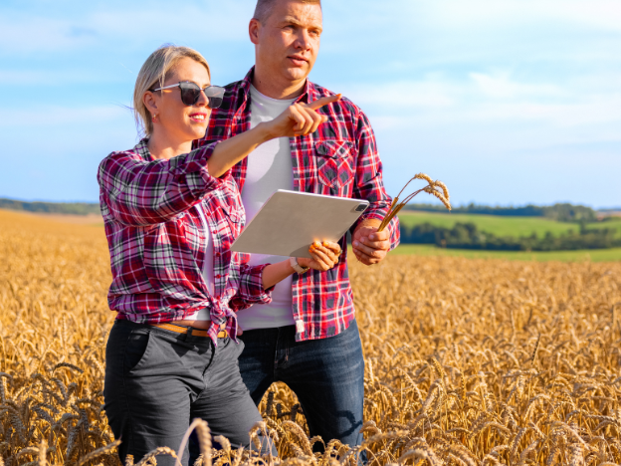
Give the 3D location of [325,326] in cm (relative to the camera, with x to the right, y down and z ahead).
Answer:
(8, 45, 293)

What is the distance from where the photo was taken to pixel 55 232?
1555 inches

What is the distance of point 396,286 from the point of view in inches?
364

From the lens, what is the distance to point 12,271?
10.2 metres

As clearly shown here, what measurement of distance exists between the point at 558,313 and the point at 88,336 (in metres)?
4.64

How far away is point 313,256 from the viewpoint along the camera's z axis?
2532mm

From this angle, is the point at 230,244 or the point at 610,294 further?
the point at 610,294

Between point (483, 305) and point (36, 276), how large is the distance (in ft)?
22.2

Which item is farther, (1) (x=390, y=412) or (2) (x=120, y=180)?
(1) (x=390, y=412)

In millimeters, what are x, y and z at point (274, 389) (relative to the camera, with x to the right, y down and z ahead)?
(-217, 944, 3669)

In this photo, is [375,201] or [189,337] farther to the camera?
[375,201]

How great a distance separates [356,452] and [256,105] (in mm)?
1752

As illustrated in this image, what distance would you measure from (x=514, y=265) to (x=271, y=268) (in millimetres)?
15600

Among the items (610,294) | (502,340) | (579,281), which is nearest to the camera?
(502,340)

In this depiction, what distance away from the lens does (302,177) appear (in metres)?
2.98

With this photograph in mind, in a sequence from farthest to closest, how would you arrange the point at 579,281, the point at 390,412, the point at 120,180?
the point at 579,281 > the point at 390,412 > the point at 120,180

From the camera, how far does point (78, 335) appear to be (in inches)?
216

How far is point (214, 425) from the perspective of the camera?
2.59 meters

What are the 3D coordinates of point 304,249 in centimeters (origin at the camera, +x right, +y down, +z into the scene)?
(-3, 7, 256)

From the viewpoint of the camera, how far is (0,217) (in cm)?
4707

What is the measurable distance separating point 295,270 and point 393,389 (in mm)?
1322

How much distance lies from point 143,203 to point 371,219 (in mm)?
1160

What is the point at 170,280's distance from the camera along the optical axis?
2.36m
